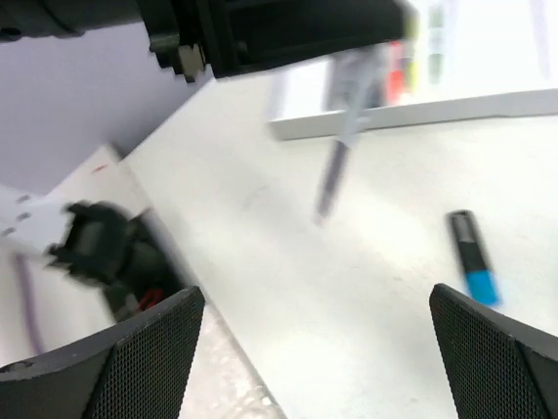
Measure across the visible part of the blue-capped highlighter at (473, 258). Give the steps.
Physical size ≈ 2.6 cm
Opposite edges: (460, 262), (485, 255)
Size in pixels = √((485 - 460)² + (262 - 255)²) = 26 px
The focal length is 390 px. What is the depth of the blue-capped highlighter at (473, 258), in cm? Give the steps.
Depth = focal length · physical size / size in pixels = 390 · 2.6 / 26 = 39.0 cm
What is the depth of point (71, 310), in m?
0.55
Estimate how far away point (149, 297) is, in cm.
49.7
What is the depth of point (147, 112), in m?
0.68
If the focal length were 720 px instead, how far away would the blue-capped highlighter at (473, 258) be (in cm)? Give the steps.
Depth = focal length · physical size / size in pixels = 720 · 2.6 / 26 = 72.0 cm
